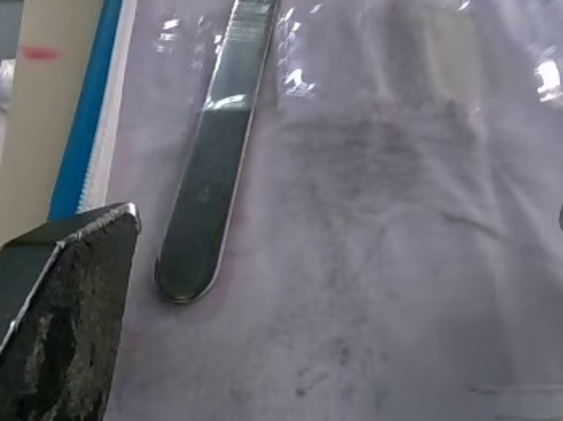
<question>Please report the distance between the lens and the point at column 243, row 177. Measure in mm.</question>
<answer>120 millimetres</answer>
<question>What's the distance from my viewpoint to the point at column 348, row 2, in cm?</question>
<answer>14.2 centimetres</answer>
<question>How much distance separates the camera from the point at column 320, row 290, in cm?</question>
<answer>10.8 centimetres</answer>
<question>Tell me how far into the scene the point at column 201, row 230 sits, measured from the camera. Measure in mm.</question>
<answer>113 millimetres</answer>
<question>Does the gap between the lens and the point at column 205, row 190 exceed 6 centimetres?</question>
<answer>yes</answer>
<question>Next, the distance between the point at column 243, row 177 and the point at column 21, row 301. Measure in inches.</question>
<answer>2.4 inches</answer>
